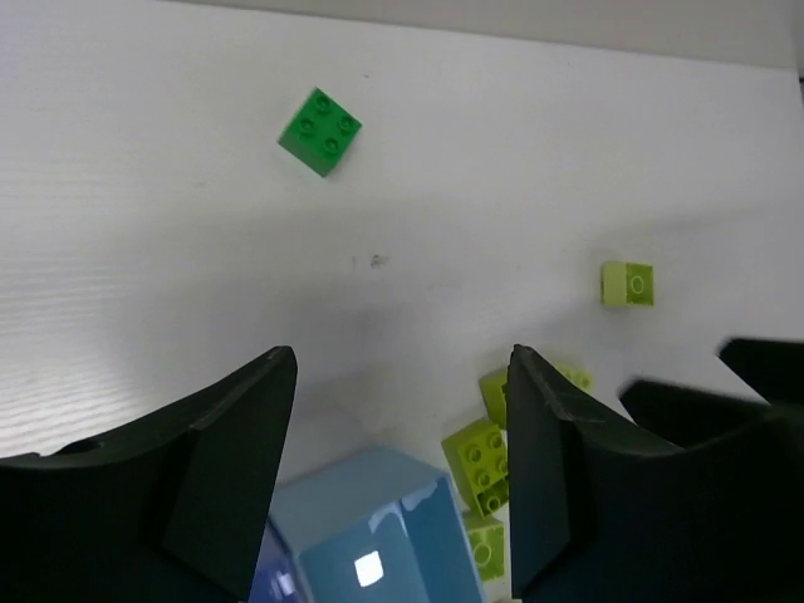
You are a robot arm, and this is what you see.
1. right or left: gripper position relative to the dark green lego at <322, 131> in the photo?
right
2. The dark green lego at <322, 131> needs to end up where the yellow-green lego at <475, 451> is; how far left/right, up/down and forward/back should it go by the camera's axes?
right: 8.6 cm; down: 17.9 cm; forward: 2.7 cm
